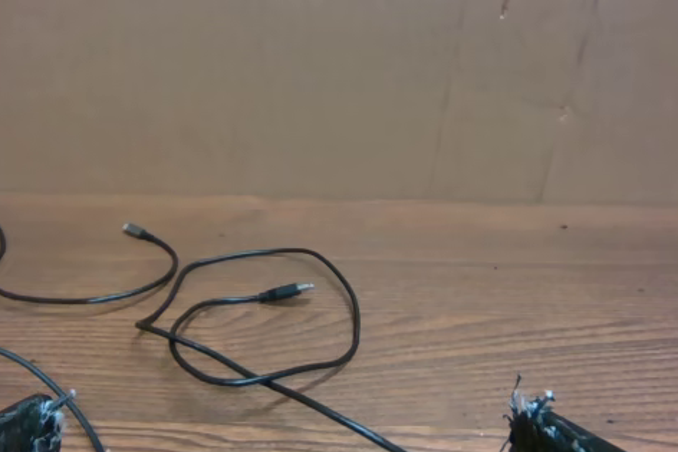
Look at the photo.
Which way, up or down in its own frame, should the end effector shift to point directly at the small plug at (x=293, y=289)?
down
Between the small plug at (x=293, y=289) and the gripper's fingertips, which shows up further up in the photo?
the small plug at (x=293, y=289)
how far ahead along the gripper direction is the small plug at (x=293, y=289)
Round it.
29 cm
